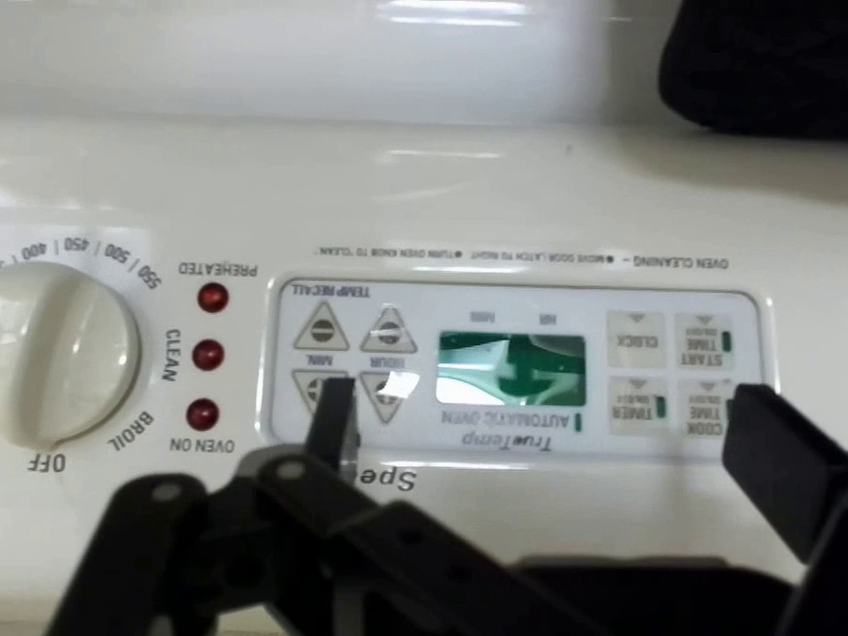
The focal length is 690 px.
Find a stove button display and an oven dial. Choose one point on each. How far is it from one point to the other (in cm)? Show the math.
Stove button display: pixel (512, 319), depth ≈ 20.8 cm
Oven dial: pixel (53, 351), depth ≈ 19.2 cm
Offset in the image plane ≈ 13.1 cm
Depth offset = 20.8 - 19.2 = 1.6 cm
Total distance = √(offset in the image plane² + depth offset²) = √(13.1² + 1.6²) = 13.2 cm
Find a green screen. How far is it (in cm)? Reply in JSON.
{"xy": [512, 368], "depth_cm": 20.6}
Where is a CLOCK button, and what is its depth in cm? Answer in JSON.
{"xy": [635, 339], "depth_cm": 20.7}
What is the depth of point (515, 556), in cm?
19.6
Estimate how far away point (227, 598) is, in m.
0.114
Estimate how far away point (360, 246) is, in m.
0.212
